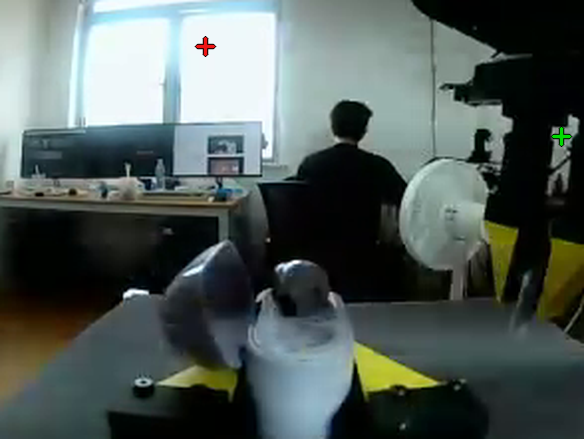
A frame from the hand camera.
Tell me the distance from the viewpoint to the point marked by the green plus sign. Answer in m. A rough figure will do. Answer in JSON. {"answer_m": 2.6}
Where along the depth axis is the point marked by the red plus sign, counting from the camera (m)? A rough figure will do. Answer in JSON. {"answer_m": 2.9}
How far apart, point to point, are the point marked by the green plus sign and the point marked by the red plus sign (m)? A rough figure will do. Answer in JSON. {"answer_m": 2.7}
